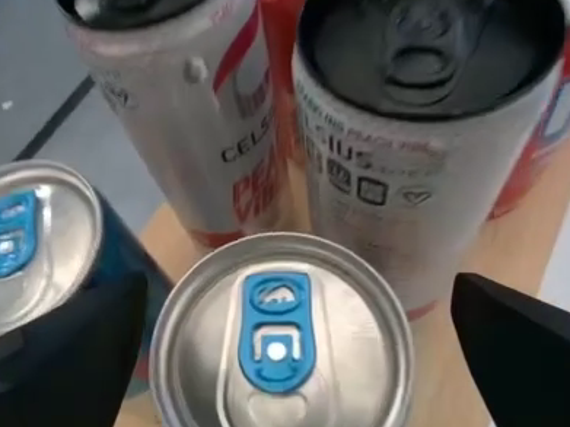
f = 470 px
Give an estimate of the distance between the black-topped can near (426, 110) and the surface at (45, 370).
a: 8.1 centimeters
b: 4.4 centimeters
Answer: a: 8.1 centimeters
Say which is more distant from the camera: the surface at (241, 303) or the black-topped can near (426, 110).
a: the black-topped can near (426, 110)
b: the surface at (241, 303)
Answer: b: the surface at (241, 303)
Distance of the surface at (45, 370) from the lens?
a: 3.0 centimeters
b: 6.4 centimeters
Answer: b: 6.4 centimeters
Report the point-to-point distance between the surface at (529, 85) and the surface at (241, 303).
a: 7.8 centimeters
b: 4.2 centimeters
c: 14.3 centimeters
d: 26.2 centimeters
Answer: a: 7.8 centimeters
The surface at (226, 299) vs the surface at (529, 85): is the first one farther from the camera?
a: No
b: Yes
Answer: b: Yes
